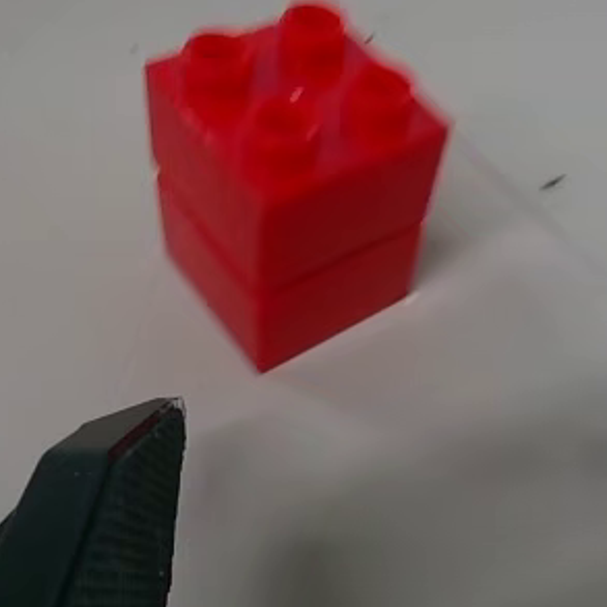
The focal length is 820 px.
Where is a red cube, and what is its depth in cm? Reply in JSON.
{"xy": [295, 143], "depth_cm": 11.1}
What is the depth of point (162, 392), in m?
0.14
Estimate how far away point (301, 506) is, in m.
0.12
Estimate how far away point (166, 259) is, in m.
0.15
